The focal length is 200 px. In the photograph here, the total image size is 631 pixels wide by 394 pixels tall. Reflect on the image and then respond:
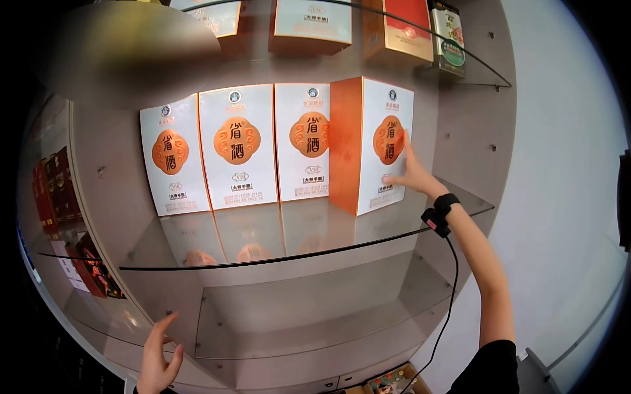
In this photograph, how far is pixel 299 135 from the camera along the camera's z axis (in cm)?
44.5

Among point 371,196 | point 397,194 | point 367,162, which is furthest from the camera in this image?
point 397,194

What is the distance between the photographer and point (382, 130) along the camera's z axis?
0.384 metres

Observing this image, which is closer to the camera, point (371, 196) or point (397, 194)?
point (371, 196)

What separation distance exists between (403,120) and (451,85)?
17.16 inches

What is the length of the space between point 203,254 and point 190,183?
0.214 m

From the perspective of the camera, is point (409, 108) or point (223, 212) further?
point (223, 212)

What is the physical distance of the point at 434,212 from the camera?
1.204 ft

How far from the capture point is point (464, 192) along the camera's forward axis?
600 mm

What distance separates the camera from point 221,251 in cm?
50.4

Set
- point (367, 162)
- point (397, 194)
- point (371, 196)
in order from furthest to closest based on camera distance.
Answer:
point (397, 194)
point (371, 196)
point (367, 162)

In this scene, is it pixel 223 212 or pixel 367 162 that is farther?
pixel 223 212

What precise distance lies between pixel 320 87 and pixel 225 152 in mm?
264

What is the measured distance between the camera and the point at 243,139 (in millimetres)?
412

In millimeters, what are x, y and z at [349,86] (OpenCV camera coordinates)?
(47, -224, 348)

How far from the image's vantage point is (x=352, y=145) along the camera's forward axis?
1.275ft

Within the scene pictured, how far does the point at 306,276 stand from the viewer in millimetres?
781

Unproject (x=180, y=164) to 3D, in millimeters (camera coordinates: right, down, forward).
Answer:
(-343, -86, 381)

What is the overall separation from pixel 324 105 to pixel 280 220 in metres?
0.309

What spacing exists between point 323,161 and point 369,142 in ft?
0.465

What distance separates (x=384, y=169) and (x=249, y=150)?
0.991ft

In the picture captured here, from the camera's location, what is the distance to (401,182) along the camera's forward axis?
413mm

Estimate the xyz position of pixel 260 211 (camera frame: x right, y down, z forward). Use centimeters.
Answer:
(-16.6, 2.7, 49.6)
